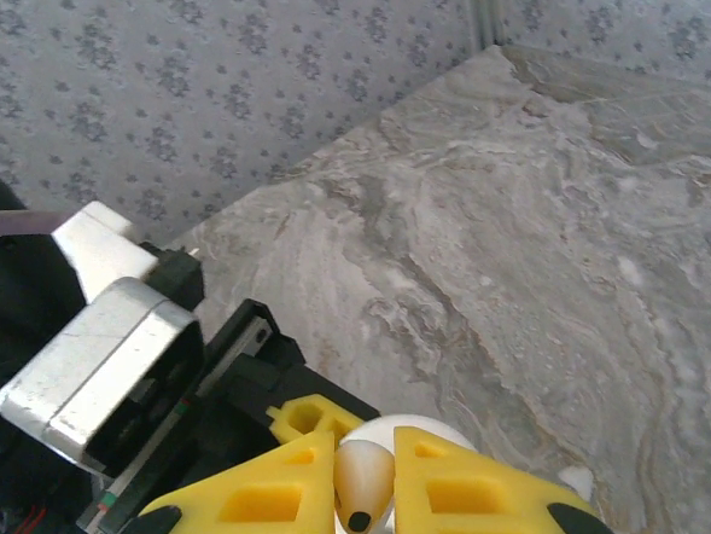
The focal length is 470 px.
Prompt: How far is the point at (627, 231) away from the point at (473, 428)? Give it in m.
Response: 0.224 meters

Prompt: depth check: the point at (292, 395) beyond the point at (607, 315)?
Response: No

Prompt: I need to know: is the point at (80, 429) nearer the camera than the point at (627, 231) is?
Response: Yes

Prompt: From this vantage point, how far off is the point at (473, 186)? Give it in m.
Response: 0.513 meters

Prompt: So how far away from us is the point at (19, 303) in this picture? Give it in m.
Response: 0.173 meters

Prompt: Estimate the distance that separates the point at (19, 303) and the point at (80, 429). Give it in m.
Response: 0.101 meters

